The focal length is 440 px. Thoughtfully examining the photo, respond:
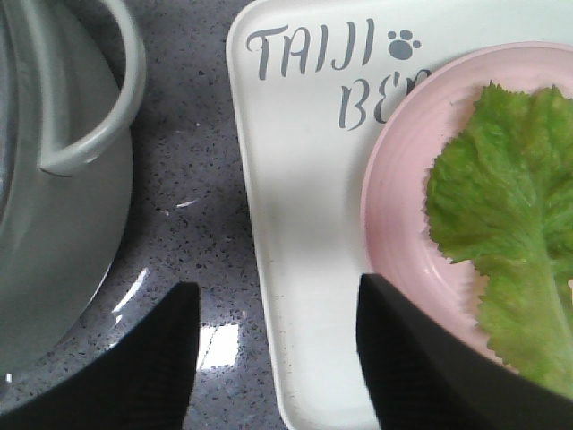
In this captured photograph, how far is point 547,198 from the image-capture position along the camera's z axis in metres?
0.251

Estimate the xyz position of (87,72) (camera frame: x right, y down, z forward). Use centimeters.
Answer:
(-8.0, -5.2, 18.7)

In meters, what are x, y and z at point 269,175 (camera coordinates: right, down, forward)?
(-0.005, -0.013, 0.270)

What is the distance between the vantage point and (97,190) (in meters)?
0.196

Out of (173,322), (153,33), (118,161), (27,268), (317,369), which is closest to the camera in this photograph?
(173,322)

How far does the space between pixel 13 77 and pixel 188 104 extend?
141 mm

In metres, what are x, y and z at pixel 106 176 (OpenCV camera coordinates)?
(-0.079, -0.009, 0.207)

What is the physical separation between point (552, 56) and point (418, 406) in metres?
0.273

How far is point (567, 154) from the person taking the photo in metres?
0.256

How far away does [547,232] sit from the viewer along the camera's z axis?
0.814 ft

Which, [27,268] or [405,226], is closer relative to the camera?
[27,268]

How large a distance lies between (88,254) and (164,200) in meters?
0.074

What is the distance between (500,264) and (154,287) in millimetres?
200

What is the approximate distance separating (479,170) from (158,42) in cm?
21.0

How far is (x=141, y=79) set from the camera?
0.155 m

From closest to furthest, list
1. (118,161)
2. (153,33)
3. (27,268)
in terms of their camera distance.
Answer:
(27,268) → (118,161) → (153,33)

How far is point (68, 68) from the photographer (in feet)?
0.532

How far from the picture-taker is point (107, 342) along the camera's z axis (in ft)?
0.863

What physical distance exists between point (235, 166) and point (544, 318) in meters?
0.191

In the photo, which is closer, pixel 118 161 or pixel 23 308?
pixel 23 308

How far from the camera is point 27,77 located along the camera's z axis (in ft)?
0.473

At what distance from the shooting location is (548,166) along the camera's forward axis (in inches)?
9.98
